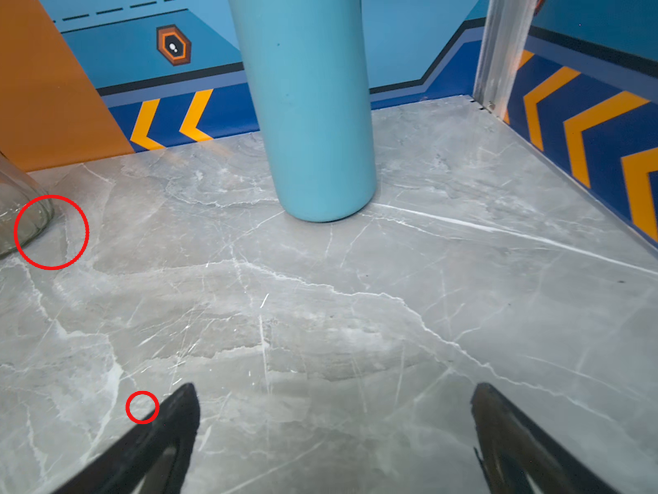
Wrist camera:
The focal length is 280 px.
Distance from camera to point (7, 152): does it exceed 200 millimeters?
Yes.
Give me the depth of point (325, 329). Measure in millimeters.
Around 189 millimeters.
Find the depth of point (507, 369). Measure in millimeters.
Around 157 millimeters.
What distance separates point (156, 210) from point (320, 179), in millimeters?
Around 206 millimeters.
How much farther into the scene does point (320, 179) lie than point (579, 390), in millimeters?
Around 78 millimeters.
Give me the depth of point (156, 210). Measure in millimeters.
Around 312 millimeters.
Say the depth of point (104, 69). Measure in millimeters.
Around 392 millimeters.
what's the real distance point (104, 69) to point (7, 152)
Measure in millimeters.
Around 238 millimeters.
